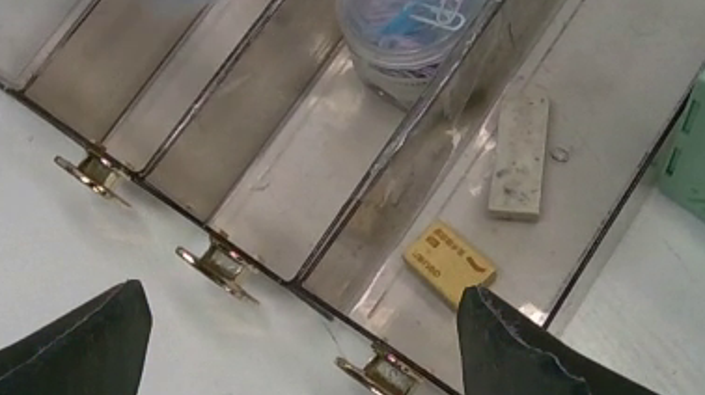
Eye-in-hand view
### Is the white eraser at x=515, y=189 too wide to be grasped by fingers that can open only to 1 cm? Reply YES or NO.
YES

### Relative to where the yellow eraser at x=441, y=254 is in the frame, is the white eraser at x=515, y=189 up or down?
up

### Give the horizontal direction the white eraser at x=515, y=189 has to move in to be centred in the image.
left

